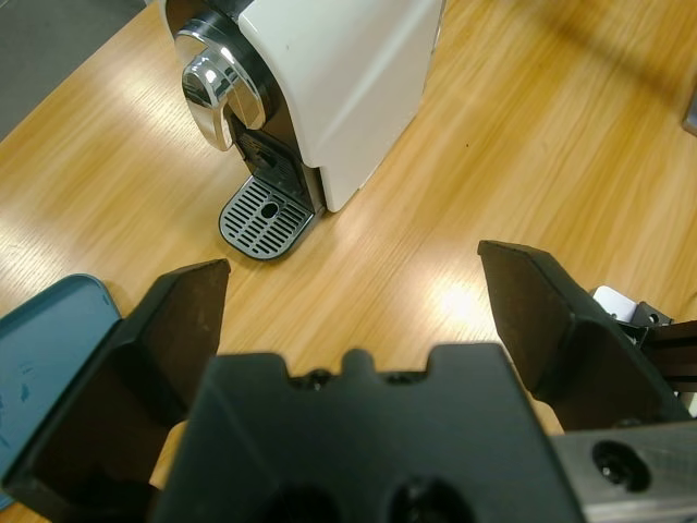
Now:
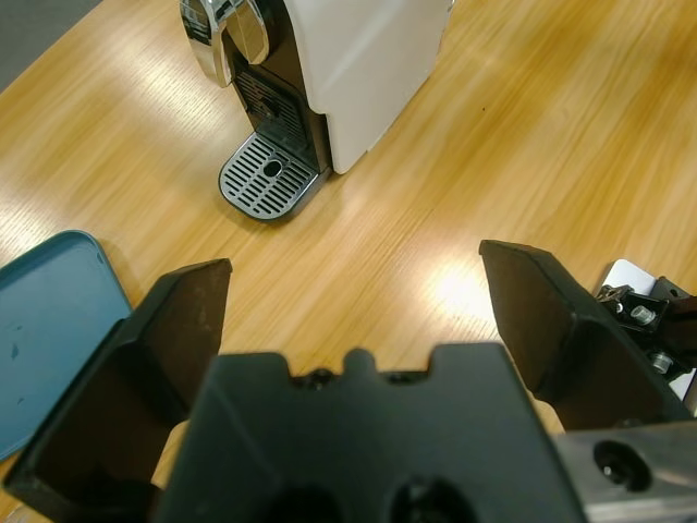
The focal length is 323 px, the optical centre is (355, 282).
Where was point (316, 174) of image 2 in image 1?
[311, 214]
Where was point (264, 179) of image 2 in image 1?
[261, 220]
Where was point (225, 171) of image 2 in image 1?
[225, 214]
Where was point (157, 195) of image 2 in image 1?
[159, 236]
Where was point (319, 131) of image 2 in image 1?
[313, 177]
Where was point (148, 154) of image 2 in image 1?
[150, 196]
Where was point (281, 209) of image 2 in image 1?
[279, 249]
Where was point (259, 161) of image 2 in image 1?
[257, 204]
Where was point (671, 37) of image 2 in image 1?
[646, 66]
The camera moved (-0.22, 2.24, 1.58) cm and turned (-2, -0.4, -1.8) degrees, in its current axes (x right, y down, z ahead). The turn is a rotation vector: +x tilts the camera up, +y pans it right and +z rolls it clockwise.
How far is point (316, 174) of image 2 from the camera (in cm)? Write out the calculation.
Same point in image 1: (311, 214)
Lens distortion: small
Corrected for the turn = (311, 214) rotated by (2, 0.4, 1.8) degrees = (315, 201)
Parallax in y = 201 − 174 = 27 px
Pixels from centre = 201 − 282 = -81 px
Depth = (focal length × move down − pixels from centre × move ahead) ÷ parallax = (323 × 2.24 − (-81) × 1.58) ÷ 27 = (723.52 − (-127.98)) ÷ 27 = 851.5 ÷ 27 = 31.5 cm
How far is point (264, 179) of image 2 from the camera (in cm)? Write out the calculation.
Same point in image 1: (261, 220)
Lens distortion: small
Corrected for the turn = (261, 220) rotated by (2, 0.4, 1.8) degrees = (265, 205)
Parallax in y = 205 − 179 = 26 px
Pixels from centre = 205 − 282 = -77 px
Depth = (focal length × move down − pixels from centre × move ahead) ÷ parallax = (323 × 2.24 − (-77) × 1.58) ÷ 26 = (723.52 − (-121.66)) ÷ 26 = 845.18 ÷ 26 = 32.5 cm
